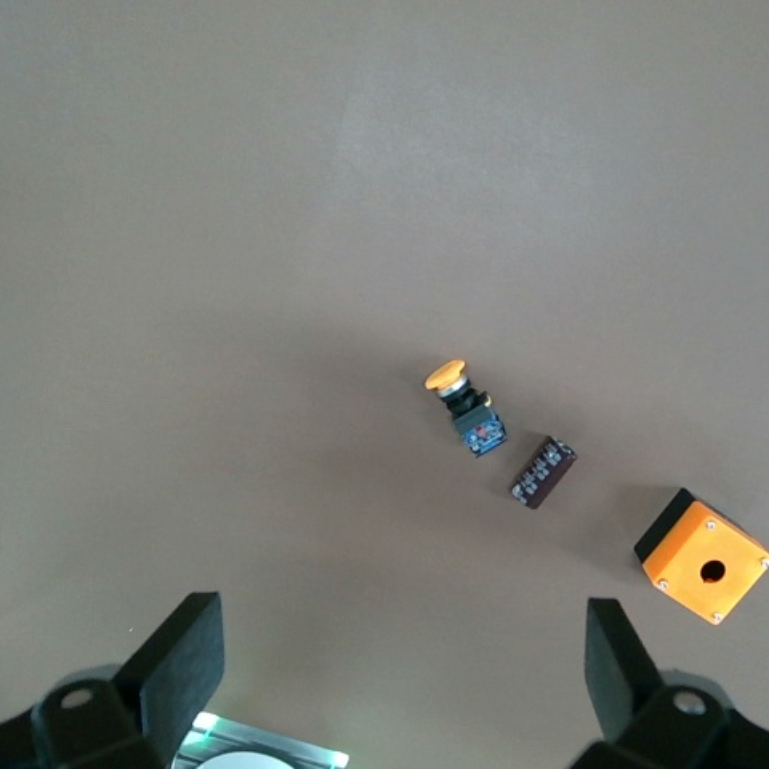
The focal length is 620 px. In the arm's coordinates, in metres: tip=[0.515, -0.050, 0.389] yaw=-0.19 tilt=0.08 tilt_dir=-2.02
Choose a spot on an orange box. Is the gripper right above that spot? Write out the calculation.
Orange box: pixel (697, 556)
Going straight down, the gripper lands at: (442, 375)
Error right in the picture ≈ 0.210 m
Error up in the picture ≈ -0.150 m
Picture right, in the arm's axes = (cos(yaw), sin(yaw)) = (cos(-0.19), sin(-0.19)) = (0.982, -0.189)
Picture up, in the arm's axes = (-sin(yaw), cos(yaw)) = (0.189, 0.982)
Move = error right × picture right + error up × picture up = 0.210 × (0.982, -0.189) + (-0.150) × (0.189, 0.982) = (0.178, -0.187) m
New position = tip + move = (0.515, -0.050) + (0.178, -0.187) = (0.693, -0.237) m
Distance to move = √(0.178² + (-0.187)²) = 0.258 m
Lined up (within 0.02 m)? 0.258 ≥ 0.02, so no
